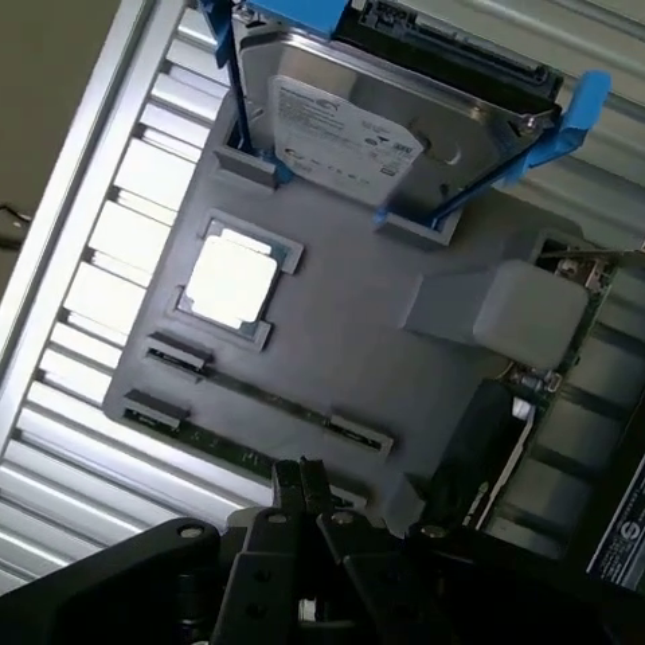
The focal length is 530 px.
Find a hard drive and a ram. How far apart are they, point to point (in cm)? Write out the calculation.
Hard drive: at (347, 128), depth ≈ 19.8 cm
Ram: at (217, 445), depth ≈ 29.5 cm
Offset in the image plane ≈ 15.1 cm
Depth offset = 29.5 - 19.8 = 9.7 cm
Distance = sqrt(offset in the image plane^2 + depth offset^2) = sqrt(15.1^2 + 9.7^2) = 17.9 cm
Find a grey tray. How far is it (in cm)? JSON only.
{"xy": [367, 350], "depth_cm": 30.1}
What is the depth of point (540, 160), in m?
0.162
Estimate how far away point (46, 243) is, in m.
0.315
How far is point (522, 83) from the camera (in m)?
0.148
